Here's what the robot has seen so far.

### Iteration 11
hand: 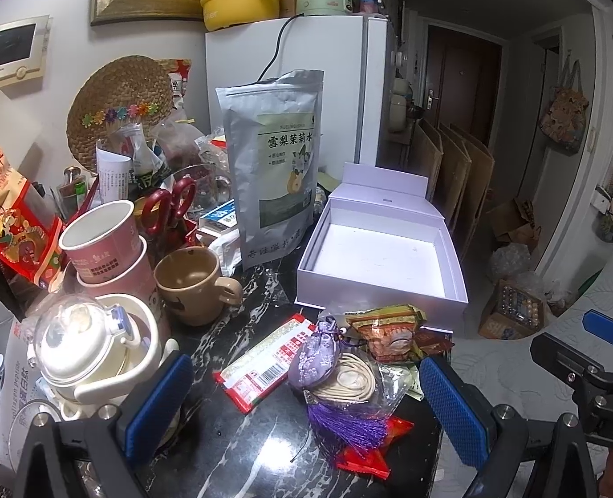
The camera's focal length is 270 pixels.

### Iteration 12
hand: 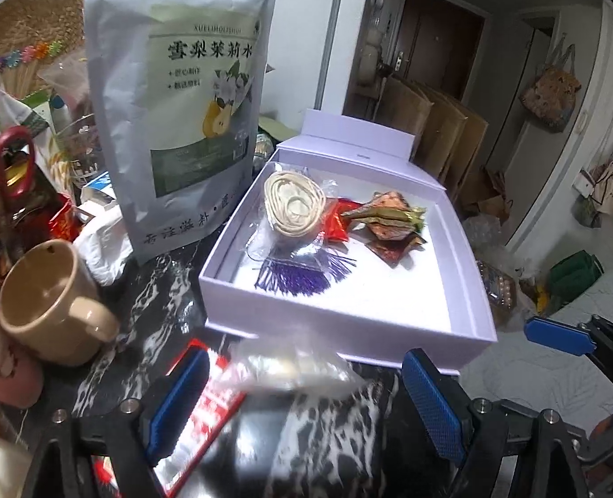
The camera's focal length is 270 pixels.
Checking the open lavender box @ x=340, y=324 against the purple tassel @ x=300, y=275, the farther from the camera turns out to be the purple tassel.
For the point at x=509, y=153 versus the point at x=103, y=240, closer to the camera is the point at x=103, y=240.
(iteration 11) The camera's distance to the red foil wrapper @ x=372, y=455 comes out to 18.1 cm.
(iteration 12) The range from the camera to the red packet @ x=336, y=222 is 27.6 cm.
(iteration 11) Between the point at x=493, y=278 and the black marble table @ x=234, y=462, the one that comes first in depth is the black marble table @ x=234, y=462.
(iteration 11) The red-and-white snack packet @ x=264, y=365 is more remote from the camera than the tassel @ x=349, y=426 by 8.3 cm.
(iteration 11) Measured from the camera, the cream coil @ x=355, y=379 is 24.9 cm away.
